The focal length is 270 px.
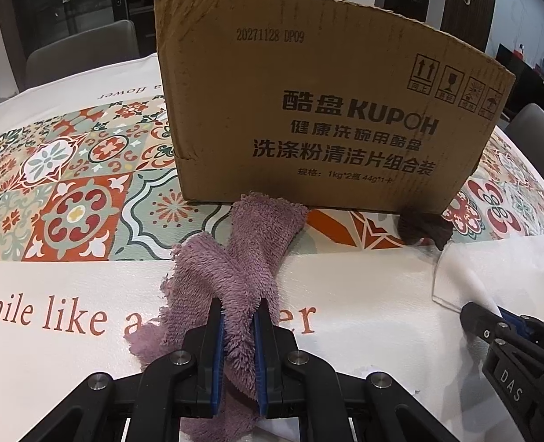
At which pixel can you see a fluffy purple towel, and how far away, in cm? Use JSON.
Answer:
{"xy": [242, 255], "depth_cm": 13.6}

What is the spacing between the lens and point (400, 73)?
0.402 feet

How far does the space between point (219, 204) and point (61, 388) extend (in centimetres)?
17.5

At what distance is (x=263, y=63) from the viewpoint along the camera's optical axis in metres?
0.122

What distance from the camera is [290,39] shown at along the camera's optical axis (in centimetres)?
11.2

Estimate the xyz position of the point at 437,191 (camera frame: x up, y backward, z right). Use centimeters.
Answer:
(2.6, -19.5, 13.9)

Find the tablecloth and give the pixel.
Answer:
(0, 356)

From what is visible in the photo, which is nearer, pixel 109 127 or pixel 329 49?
pixel 329 49

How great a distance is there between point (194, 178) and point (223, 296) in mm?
99

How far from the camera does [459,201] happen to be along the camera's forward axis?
0.246 metres

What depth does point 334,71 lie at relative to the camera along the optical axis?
125mm

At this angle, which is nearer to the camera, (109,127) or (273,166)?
(273,166)

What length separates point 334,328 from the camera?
5.93 inches

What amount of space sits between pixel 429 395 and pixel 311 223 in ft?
0.494

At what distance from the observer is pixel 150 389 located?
0.056 m

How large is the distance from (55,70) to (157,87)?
47.2 cm

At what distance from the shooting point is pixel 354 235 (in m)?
0.200

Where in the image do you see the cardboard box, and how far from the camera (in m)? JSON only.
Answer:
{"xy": [321, 123], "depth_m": 0.152}

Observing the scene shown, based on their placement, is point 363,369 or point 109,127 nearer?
point 363,369

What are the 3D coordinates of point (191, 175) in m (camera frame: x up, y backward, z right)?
(0.032, -0.179, -0.054)
